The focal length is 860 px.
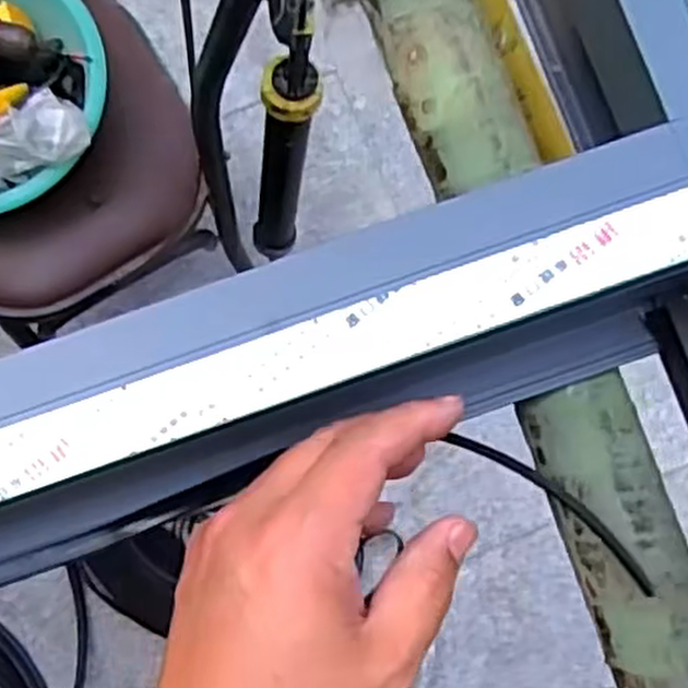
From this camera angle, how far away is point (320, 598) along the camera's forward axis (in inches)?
10.95

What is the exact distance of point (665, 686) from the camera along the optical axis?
0.374 meters

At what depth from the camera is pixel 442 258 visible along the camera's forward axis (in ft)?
1.081

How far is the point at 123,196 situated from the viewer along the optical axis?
1046mm

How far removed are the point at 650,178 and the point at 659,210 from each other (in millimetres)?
12

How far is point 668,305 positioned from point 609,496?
8.7cm

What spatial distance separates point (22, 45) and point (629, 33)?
812mm

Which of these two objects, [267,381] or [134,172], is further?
[134,172]

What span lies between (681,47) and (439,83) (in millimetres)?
111

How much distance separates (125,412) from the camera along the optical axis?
12.04 inches

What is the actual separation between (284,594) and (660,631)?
0.191m

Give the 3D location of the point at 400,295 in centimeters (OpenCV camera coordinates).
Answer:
(1.9, -1.6, 32.4)

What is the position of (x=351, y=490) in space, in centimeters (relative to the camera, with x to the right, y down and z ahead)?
(0.2, 5.1, 29.6)

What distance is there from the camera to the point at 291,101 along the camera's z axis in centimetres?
91.0

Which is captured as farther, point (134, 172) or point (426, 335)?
point (134, 172)

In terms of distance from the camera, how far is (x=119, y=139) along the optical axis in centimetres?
104.1

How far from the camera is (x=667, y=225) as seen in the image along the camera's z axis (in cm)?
33.7

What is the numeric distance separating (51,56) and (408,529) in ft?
2.950

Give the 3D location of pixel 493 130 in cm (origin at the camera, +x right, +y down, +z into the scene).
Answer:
(6.5, -9.4, 42.1)

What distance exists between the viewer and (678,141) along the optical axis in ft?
1.130
